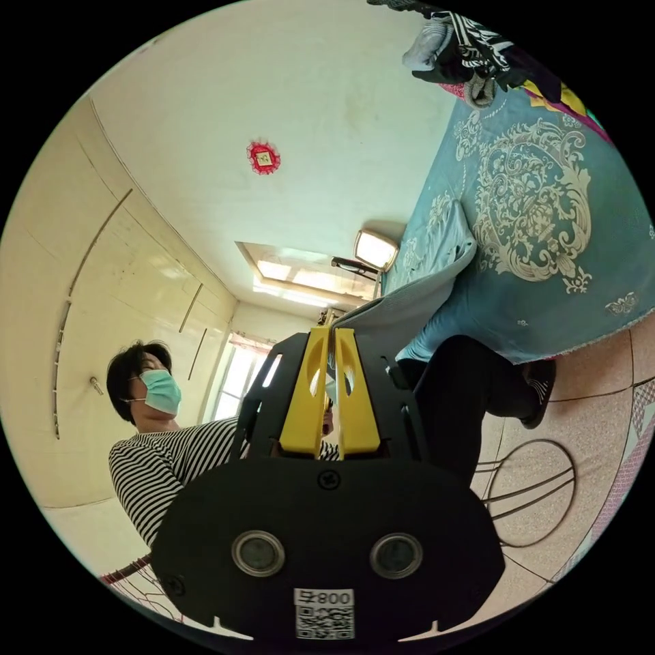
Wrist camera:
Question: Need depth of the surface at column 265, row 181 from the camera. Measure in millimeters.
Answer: That's 1446 mm.

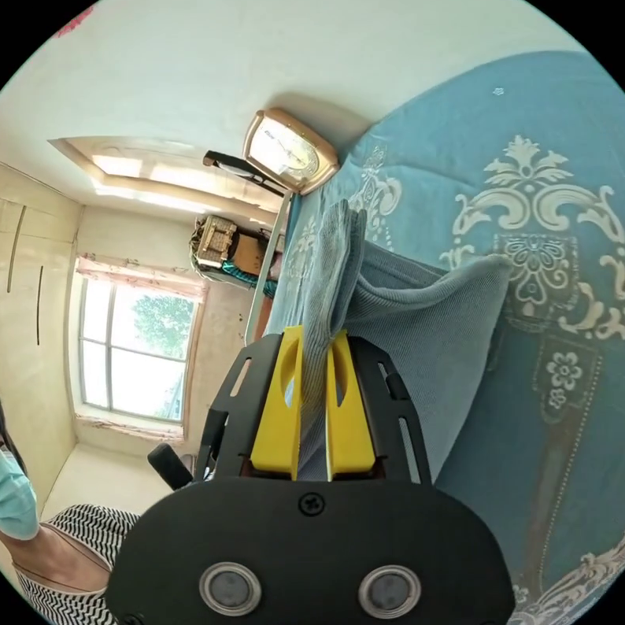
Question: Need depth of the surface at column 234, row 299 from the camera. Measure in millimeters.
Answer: That's 3852 mm.

